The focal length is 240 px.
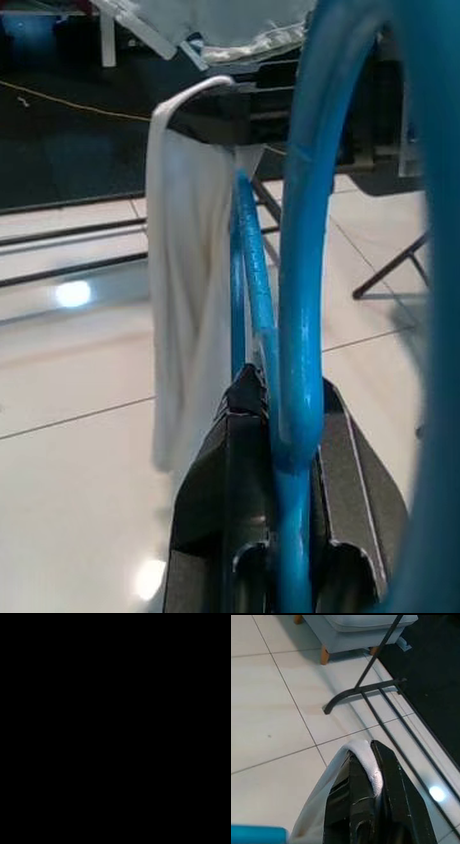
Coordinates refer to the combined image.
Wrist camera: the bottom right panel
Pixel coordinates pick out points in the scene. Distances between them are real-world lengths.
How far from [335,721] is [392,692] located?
372mm

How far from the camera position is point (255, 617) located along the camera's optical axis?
115.0 centimetres

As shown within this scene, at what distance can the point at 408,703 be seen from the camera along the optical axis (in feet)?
3.848

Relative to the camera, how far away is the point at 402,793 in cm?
7.4

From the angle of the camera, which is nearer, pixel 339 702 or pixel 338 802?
pixel 338 802

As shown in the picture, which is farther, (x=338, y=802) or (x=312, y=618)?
(x=312, y=618)

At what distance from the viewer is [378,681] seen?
1.195m

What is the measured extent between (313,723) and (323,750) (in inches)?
4.77

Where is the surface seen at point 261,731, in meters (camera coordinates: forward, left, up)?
(0.864, 0.306, -0.008)

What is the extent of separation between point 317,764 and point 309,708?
0.243 meters

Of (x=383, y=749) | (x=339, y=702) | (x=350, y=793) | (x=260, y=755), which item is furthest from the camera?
(x=339, y=702)

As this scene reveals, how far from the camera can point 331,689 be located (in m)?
1.066

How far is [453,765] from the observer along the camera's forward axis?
1.052 metres

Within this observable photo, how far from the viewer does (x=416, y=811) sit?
70 mm

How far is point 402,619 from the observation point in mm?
1044

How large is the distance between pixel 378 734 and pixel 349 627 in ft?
1.485

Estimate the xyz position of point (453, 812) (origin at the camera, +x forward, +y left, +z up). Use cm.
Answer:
(92.6, -41.7, -31.9)

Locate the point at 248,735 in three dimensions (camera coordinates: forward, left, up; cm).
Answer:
(84.4, 34.4, -2.0)

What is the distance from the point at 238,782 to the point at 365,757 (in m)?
0.781

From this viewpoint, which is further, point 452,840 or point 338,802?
point 452,840

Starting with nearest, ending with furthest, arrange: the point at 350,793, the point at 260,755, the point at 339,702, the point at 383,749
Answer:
the point at 350,793
the point at 383,749
the point at 260,755
the point at 339,702

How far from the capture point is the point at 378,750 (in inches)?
3.60

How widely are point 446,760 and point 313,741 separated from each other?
0.598 metres
